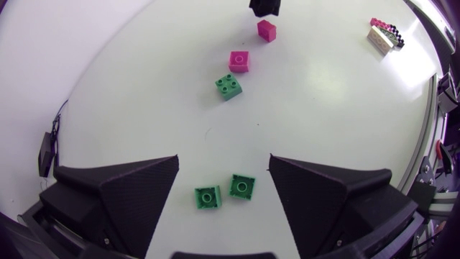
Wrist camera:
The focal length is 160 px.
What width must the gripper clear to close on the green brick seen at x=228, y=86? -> Close to 31 millimeters.
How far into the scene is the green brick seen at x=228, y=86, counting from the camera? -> Maybe 249 millimeters.
